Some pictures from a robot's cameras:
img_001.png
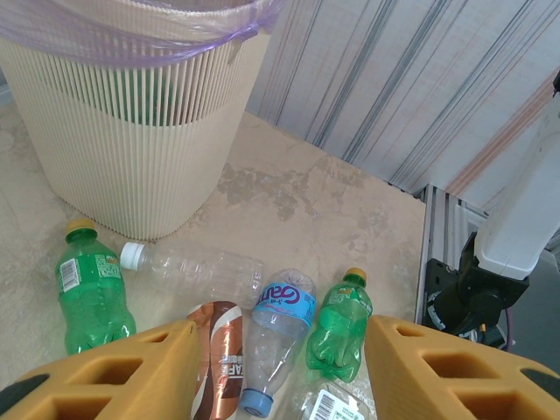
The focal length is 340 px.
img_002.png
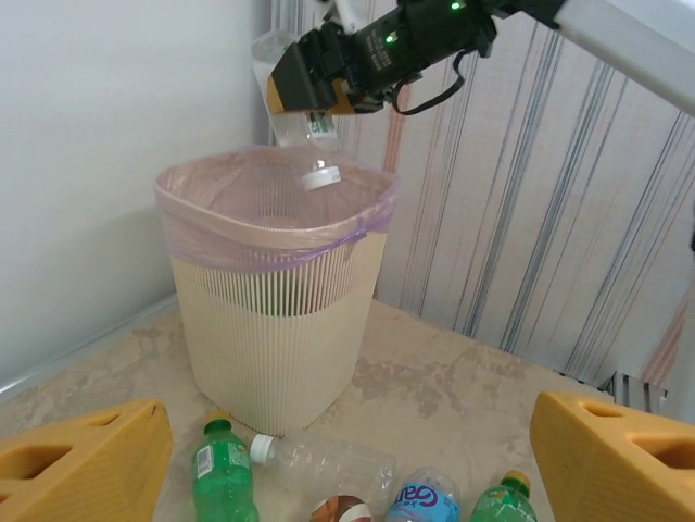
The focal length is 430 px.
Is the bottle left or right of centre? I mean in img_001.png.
left
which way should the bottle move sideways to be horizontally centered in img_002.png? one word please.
right
